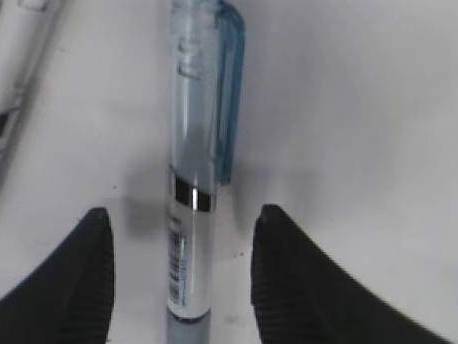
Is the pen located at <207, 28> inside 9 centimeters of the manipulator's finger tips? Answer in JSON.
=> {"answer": true}
